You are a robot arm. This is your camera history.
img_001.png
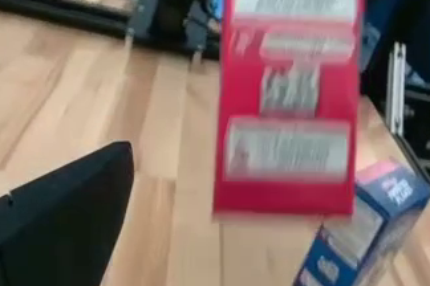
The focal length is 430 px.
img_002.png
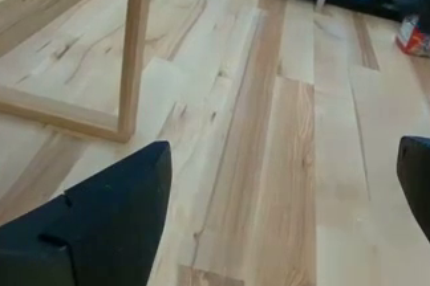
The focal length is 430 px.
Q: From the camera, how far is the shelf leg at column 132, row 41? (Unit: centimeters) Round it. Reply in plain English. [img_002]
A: Roughly 30 centimetres from the viewpoint.
